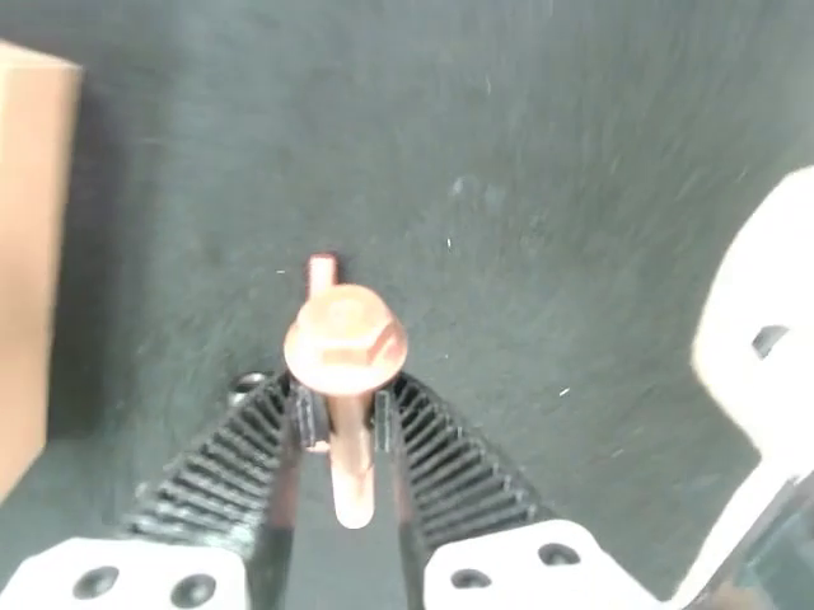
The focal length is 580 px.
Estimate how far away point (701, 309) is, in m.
0.210
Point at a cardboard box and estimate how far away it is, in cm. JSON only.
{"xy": [29, 256], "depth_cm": 18.8}
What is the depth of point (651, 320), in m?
0.212
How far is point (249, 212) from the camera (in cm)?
20.5
